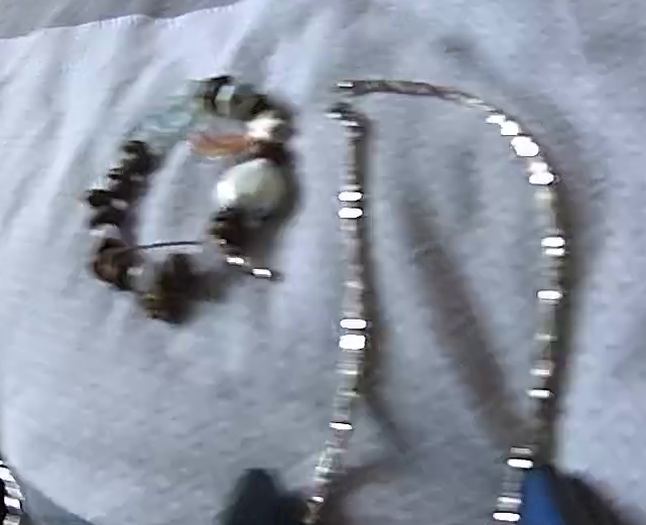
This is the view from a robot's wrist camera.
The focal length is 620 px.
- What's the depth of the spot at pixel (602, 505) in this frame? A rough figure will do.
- approximately 0.09m
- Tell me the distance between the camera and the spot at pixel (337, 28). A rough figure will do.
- approximately 0.19m
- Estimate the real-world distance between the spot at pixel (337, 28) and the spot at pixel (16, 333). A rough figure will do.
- approximately 0.13m
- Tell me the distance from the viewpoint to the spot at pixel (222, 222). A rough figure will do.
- approximately 0.15m
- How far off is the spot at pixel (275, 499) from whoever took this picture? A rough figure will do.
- approximately 0.11m
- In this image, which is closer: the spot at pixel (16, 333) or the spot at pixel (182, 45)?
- the spot at pixel (16, 333)
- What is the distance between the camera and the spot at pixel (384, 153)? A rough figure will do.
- approximately 0.15m
